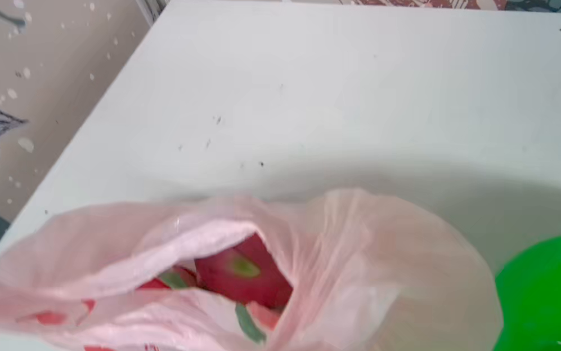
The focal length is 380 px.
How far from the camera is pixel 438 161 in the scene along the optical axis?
0.418 meters

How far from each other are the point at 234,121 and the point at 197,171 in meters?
0.081

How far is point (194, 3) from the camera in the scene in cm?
67.5

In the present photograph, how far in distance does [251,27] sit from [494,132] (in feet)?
1.162

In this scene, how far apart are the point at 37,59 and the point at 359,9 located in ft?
1.588

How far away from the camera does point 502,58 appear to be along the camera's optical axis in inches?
18.53

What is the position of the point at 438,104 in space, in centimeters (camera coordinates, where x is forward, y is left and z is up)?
(45.5, -16.3, 6.7)

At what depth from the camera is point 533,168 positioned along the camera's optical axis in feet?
1.295

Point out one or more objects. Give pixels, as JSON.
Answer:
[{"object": "magenta fruit", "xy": [243, 276]}]

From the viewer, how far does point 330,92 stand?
49.9 centimetres

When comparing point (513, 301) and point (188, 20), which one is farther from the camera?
point (188, 20)

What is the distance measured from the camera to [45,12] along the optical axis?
1.839 ft

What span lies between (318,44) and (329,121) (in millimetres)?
127

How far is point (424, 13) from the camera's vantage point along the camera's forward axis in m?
0.534

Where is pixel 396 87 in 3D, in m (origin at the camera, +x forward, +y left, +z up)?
(0.480, -0.126, 0.090)

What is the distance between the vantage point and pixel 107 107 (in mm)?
587

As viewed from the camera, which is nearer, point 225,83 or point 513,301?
point 513,301

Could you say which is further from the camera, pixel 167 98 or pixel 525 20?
pixel 167 98
